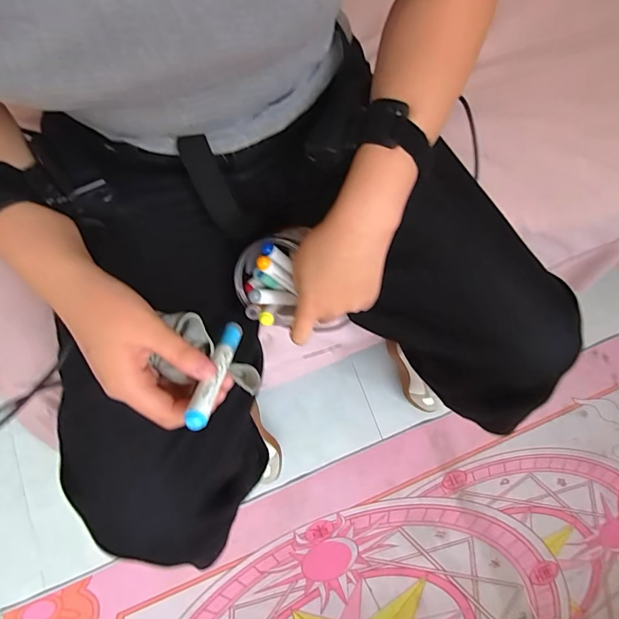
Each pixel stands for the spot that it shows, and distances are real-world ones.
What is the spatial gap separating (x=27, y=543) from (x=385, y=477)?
0.802m

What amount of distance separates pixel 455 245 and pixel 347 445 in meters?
0.645

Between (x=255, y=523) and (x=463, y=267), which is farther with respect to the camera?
(x=255, y=523)

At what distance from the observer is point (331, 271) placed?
0.353 metres

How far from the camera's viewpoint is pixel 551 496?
0.835 m

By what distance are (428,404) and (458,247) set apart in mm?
577

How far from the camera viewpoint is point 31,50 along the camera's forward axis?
0.206 metres

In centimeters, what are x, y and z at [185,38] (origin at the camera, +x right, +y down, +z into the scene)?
(-5.9, -13.2, 21.9)

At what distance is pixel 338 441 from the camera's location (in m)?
0.926

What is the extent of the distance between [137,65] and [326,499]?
2.874 feet

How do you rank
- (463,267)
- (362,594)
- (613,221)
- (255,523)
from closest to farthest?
(463,267) < (613,221) < (362,594) < (255,523)

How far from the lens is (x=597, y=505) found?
815mm

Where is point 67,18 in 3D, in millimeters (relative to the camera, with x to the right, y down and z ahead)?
(-102, -124, 198)

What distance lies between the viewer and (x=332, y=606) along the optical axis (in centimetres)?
80.9

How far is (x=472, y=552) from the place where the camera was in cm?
81.8

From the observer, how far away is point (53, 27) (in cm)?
20.0

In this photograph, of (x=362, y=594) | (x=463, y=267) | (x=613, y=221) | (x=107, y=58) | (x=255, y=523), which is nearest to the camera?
(x=107, y=58)

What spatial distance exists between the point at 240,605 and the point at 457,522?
1.642 ft

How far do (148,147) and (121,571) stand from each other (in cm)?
90.0

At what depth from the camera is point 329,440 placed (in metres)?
0.926

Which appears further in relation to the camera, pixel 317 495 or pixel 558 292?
pixel 317 495

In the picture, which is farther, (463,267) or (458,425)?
(458,425)

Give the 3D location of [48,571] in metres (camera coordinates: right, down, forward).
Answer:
(-0.560, 0.570, 0.888)
